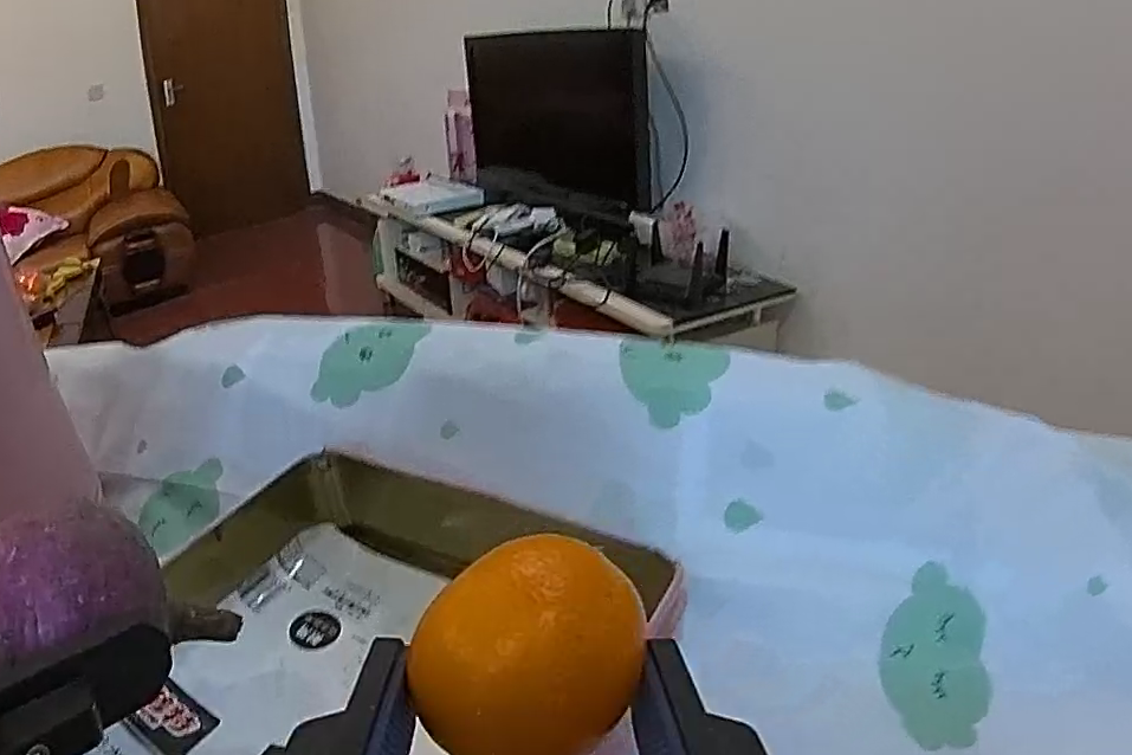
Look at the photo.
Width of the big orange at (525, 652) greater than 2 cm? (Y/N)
Y
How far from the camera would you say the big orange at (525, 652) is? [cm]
10
